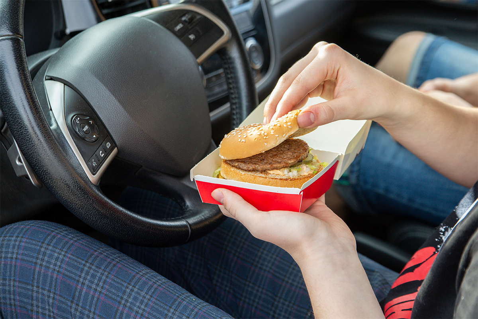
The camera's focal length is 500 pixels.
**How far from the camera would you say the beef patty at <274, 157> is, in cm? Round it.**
Its depth is about 54cm.

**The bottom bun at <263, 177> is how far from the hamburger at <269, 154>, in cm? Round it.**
My estimate is 3cm.

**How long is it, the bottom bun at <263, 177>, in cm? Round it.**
That's around 10cm.

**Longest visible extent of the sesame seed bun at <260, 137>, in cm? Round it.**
10cm end to end.

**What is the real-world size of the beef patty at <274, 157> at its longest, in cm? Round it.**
close to 9cm

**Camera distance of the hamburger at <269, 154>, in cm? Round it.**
I'd say 55cm.

